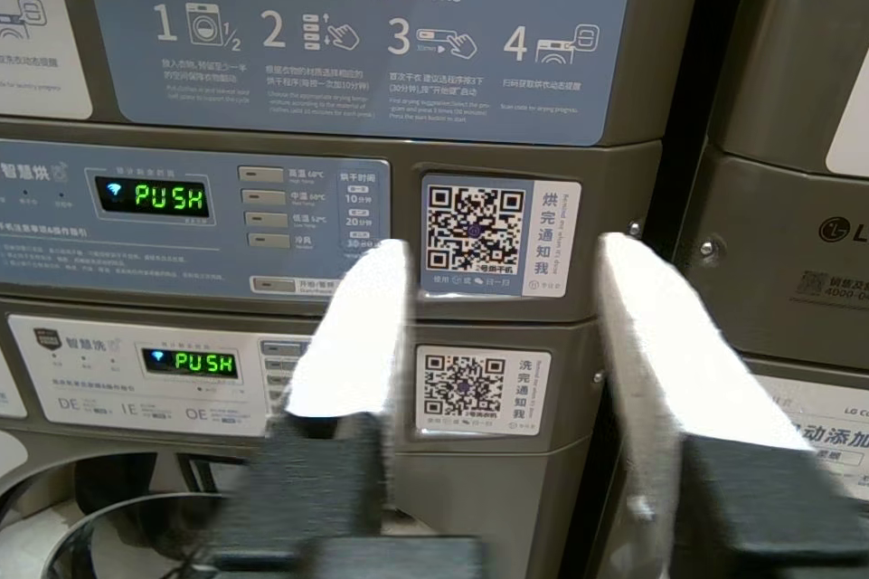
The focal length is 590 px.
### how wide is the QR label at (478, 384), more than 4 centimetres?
yes

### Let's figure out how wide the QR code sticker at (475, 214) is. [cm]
6.2

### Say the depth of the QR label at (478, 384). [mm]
450

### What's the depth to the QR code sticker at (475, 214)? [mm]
375

